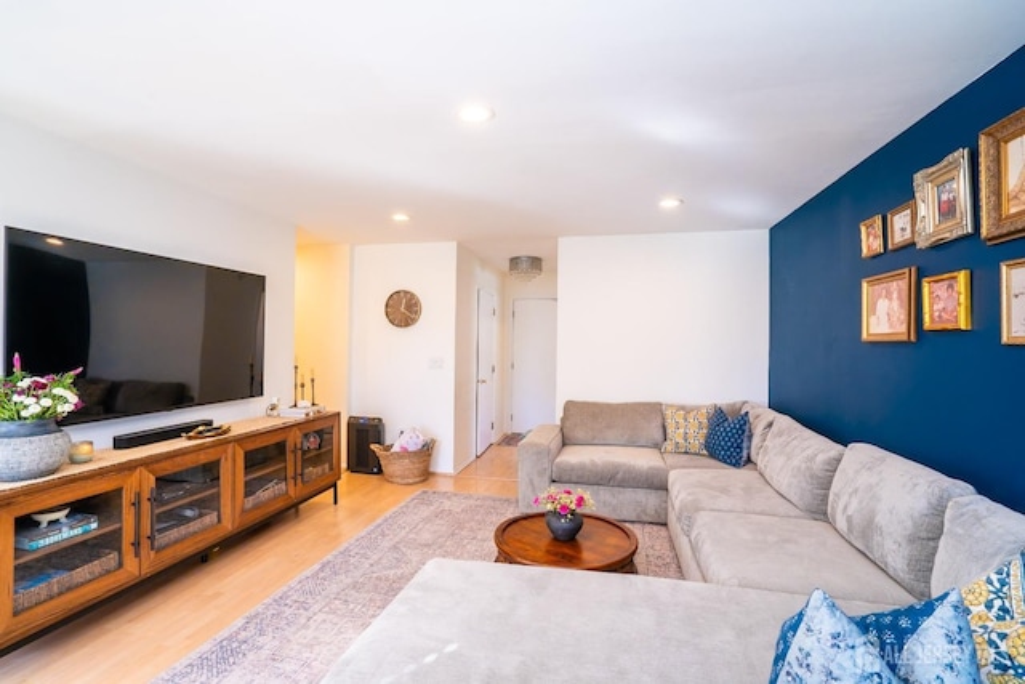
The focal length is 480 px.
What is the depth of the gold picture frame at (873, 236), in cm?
253.2
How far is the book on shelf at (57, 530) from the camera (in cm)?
196.2
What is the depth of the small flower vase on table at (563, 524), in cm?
231.7
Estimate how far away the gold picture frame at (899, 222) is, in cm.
228.9
